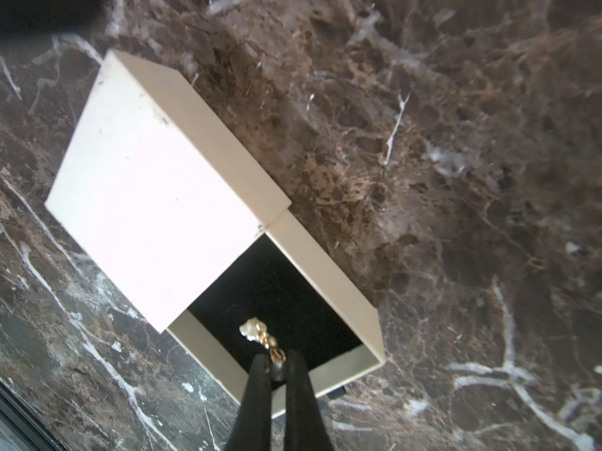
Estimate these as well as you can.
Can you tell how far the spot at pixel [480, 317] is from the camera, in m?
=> around 0.122 metres
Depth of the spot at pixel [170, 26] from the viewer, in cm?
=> around 10.9 centimetres
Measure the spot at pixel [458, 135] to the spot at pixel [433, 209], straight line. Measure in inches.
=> around 1.1 inches
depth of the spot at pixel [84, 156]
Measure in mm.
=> around 93 millimetres
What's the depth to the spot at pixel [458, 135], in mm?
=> around 103 millimetres
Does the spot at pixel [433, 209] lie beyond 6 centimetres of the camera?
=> yes
